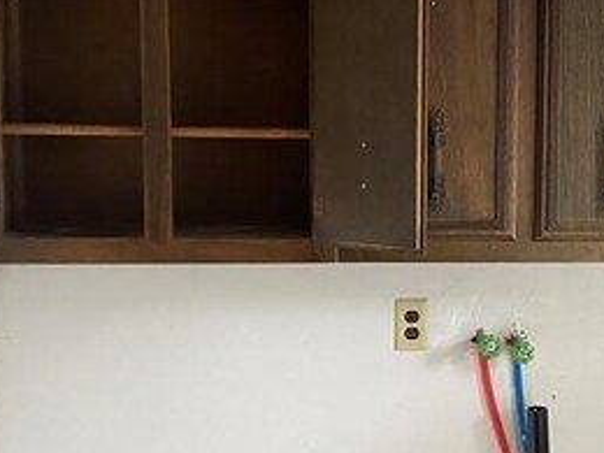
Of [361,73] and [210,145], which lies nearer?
[361,73]

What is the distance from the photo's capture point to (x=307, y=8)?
2.09 m

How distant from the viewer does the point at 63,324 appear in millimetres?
2290

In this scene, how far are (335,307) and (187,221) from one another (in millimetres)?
351

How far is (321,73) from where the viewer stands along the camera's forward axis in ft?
6.25

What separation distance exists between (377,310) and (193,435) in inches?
18.3

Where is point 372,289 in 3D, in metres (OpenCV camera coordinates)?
(0.15, 0.13, 2.25)

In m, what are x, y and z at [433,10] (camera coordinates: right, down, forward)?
(0.24, -0.39, 1.93)

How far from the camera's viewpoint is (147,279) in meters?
2.28

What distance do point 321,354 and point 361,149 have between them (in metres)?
0.60

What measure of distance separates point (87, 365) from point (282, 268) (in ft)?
1.47

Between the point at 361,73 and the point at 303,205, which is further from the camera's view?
the point at 303,205

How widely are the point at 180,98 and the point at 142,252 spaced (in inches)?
14.6

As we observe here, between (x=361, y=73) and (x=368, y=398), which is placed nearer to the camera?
(x=361, y=73)

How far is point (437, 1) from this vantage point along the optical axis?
1.92 m

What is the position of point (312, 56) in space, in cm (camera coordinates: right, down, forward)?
(2, -30, 193)

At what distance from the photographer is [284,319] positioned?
2.27 metres

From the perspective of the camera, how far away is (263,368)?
2.28 metres

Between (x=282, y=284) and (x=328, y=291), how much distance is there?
10 cm

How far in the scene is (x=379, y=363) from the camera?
2270 millimetres

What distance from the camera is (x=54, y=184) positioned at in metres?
2.26
